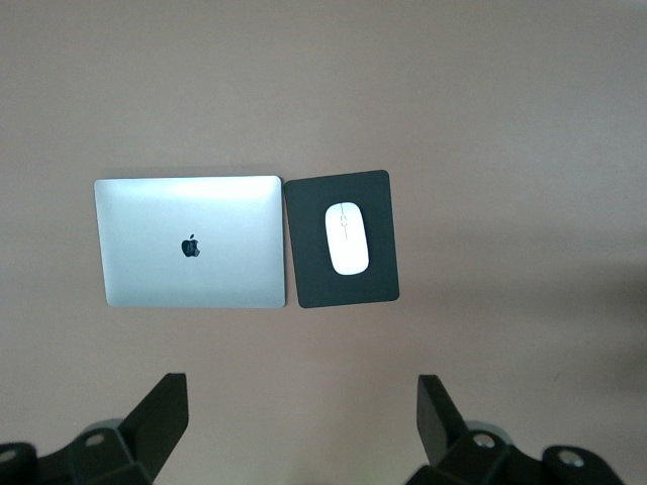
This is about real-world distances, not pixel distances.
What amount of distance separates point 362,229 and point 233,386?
0.350m

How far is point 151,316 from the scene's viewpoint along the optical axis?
0.662 meters

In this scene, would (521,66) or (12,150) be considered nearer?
(521,66)

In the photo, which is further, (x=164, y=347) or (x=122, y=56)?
(x=164, y=347)

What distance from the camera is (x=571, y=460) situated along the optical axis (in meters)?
0.095

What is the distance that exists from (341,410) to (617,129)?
616 mm

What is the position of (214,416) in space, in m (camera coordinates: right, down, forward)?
(-0.196, 0.298, 0.683)

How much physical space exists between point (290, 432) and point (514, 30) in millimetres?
730

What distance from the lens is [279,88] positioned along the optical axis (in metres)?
0.594

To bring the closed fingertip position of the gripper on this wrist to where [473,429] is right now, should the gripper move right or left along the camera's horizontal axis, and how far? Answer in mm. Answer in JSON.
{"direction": "right", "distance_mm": 53}

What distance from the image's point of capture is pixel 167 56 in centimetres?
59.6

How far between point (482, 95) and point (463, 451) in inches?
23.10

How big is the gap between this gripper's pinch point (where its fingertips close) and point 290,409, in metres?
0.556

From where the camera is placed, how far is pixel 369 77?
23.01 inches

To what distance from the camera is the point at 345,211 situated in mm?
602

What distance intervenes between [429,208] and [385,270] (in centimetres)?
11.8

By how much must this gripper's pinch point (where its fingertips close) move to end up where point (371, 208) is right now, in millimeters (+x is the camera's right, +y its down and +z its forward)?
(80, -122, 448)

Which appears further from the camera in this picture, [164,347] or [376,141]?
[164,347]

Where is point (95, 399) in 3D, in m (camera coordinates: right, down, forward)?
(-0.412, 0.272, 0.692)

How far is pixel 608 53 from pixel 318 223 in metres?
0.488

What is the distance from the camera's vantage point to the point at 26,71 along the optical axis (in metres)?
0.612

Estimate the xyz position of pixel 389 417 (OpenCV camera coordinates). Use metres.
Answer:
(0.107, 0.292, 0.665)

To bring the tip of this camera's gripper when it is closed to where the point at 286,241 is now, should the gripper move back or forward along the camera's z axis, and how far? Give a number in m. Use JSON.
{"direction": "forward", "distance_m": 0.466}

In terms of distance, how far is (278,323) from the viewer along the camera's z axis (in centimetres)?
65.1

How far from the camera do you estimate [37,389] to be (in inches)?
27.37
